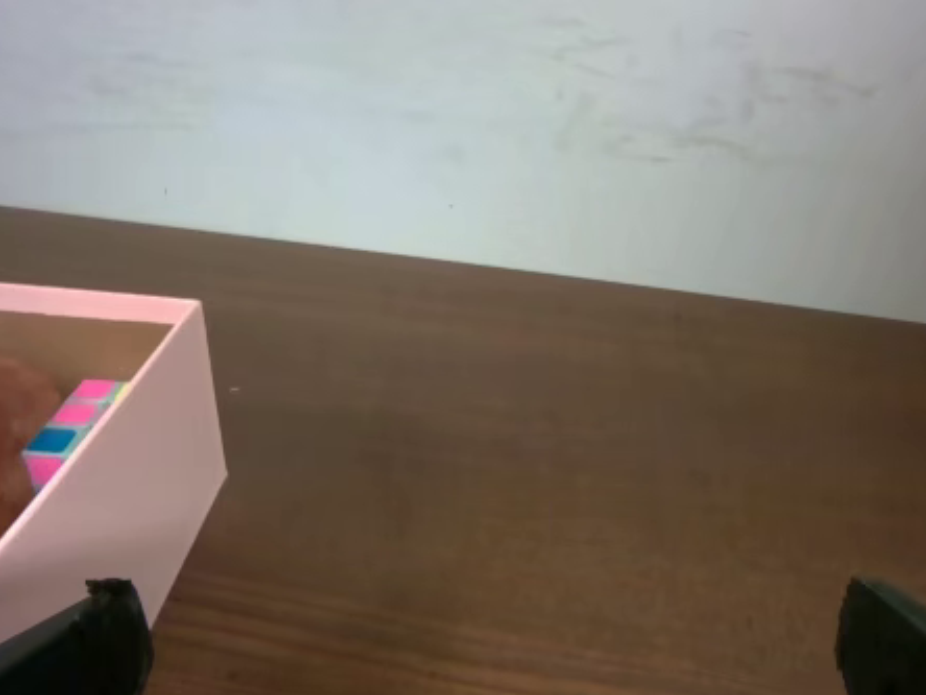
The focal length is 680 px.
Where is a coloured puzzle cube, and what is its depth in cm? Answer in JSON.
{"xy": [57, 437], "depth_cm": 28.9}
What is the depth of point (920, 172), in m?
0.540
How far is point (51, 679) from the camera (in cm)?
7.4
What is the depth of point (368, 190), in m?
0.593
